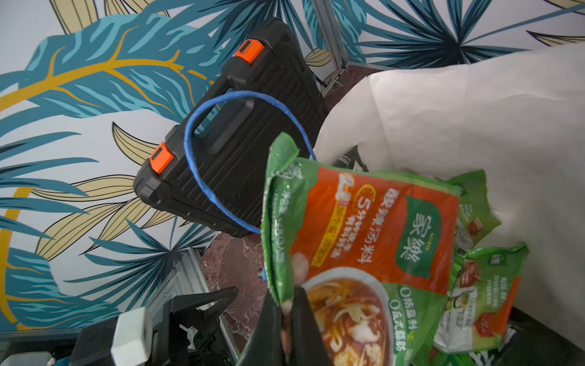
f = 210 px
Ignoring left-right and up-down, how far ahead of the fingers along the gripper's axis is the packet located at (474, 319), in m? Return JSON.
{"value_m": 0.05}
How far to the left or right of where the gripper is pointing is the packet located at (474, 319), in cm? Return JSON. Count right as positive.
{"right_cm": 17}
